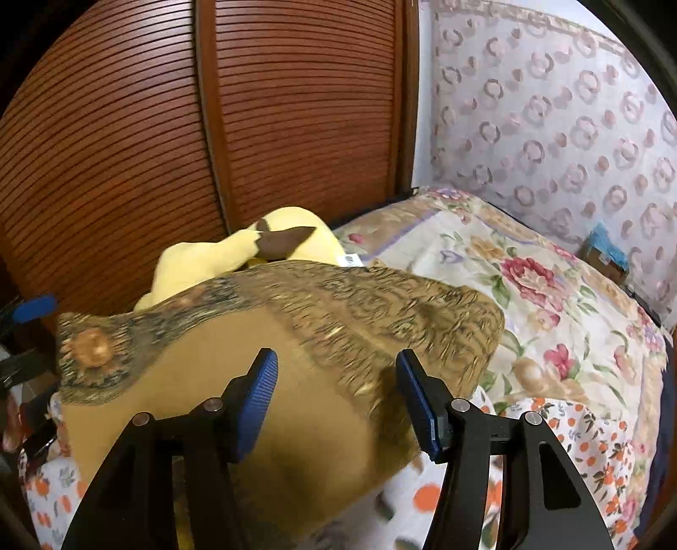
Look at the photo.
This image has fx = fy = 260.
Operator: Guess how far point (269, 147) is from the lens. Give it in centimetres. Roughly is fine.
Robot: Point (269, 147) sits about 75 cm away.
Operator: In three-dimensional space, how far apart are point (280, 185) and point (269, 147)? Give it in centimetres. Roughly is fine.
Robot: The distance is about 15 cm.
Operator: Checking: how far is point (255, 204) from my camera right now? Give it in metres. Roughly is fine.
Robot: Close to 0.82 m.
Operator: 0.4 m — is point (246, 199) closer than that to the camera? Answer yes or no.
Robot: no
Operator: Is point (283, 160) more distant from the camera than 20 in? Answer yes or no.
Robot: yes
